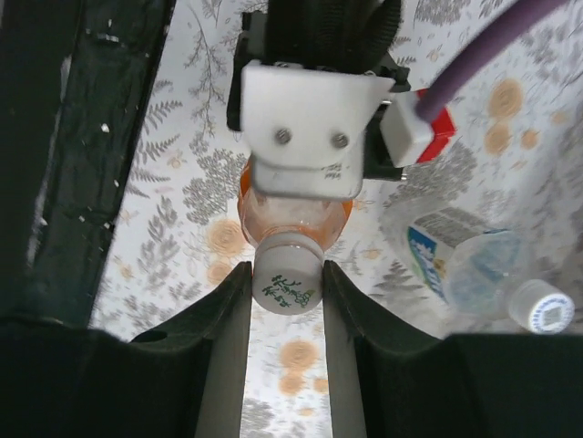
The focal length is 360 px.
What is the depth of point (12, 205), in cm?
33.8
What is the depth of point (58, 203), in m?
0.346
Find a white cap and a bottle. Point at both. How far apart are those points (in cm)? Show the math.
White cap: pixel (286, 287), depth ≈ 13.6 cm
Bottle: pixel (476, 265), depth ≈ 25.2 cm
Gap in the image plane ≈ 13.3 cm
Depth gap = 25.2 - 13.6 = 11.6 cm
Straight-line distance = √(gap in the image plane² + depth gap²) = √(13.3² + 11.6²) = 17.6 cm
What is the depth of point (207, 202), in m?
0.363
